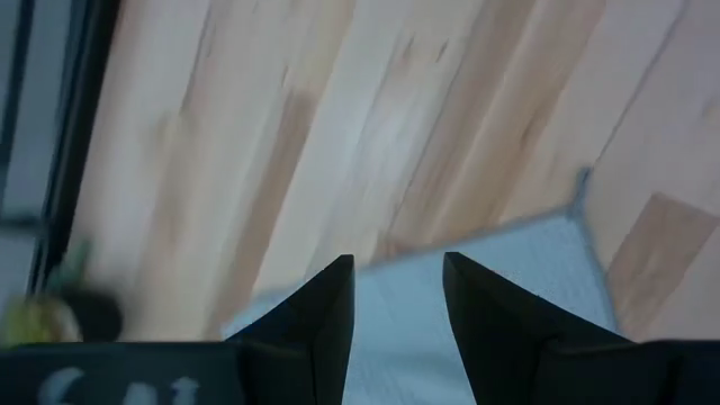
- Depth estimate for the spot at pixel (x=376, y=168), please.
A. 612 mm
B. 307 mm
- B
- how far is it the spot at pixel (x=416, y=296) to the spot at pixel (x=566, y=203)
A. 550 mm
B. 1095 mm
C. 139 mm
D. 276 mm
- C
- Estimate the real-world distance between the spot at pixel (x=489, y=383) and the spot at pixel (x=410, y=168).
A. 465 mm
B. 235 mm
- B
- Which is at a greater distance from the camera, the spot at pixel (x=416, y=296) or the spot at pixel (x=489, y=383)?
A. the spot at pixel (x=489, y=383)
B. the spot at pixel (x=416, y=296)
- B
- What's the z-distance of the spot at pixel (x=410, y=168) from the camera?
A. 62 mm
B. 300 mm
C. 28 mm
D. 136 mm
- B
